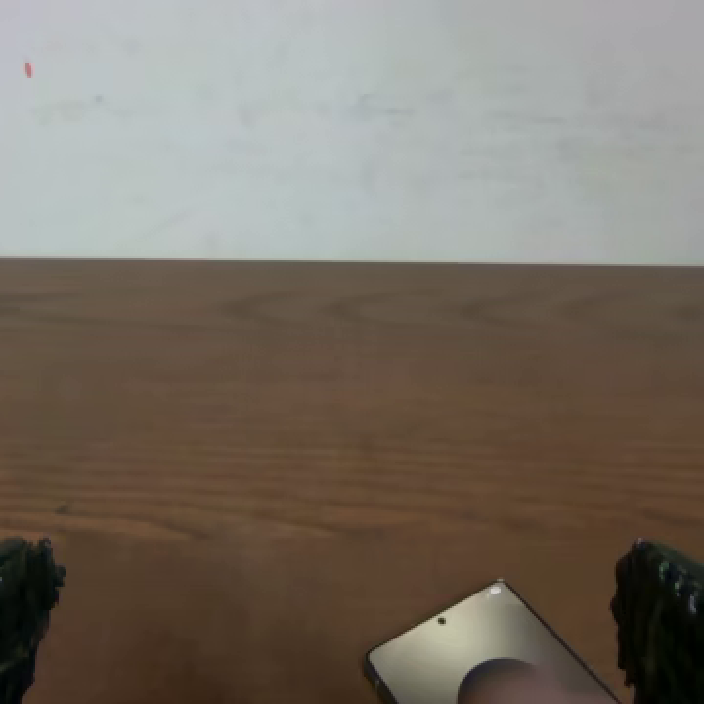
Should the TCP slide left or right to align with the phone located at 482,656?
Right, I think.
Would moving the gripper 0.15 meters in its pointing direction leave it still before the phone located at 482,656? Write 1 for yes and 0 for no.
0
